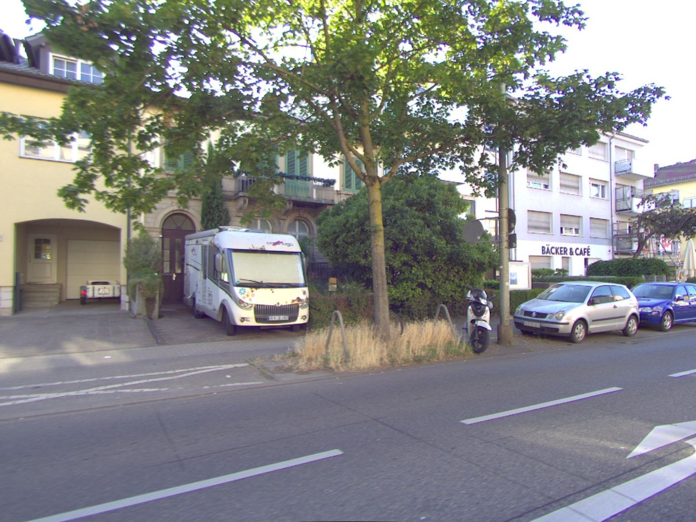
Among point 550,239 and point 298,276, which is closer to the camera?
point 298,276

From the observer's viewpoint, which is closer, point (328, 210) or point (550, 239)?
point (328, 210)

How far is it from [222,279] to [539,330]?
8.70 metres

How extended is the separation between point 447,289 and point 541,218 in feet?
58.5

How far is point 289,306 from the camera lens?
36.5ft

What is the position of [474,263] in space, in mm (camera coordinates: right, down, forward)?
(4287, 91, 14447)

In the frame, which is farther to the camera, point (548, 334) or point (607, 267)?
point (607, 267)

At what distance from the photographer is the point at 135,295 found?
1369 cm

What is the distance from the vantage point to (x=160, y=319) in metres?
12.8

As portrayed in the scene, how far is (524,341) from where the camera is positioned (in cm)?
1003

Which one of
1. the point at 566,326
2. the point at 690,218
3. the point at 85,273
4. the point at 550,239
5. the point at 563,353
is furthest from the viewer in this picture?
the point at 550,239

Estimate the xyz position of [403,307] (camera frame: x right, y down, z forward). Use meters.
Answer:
(1.77, 1.43, 13.69)

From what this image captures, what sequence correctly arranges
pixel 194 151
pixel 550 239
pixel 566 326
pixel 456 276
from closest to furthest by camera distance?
1. pixel 194 151
2. pixel 566 326
3. pixel 456 276
4. pixel 550 239

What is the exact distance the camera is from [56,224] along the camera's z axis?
19.4 metres

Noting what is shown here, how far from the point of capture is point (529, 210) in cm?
2808

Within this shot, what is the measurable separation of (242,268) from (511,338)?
22.7ft

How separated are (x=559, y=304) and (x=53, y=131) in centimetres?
1116

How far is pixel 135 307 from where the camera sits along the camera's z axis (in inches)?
539

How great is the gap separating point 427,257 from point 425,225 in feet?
4.24

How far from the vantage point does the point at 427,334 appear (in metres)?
9.05

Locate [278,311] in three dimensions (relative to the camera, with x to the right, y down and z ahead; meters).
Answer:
(-1.79, 1.24, 11.03)

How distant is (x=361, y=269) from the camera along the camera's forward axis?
47.6 ft

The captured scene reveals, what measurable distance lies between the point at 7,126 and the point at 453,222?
11.2 m
